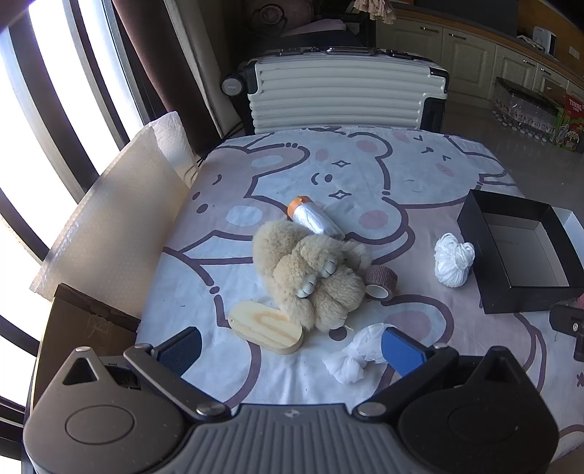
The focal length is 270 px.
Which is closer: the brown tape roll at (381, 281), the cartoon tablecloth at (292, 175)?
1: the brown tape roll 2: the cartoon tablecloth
1
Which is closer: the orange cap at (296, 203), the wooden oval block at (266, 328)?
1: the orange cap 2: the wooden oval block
2
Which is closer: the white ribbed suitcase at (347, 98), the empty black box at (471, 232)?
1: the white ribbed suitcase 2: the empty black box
2
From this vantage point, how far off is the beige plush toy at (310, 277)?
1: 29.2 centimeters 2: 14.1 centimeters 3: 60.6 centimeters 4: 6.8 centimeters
1
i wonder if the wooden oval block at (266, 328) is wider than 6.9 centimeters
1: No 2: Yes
1
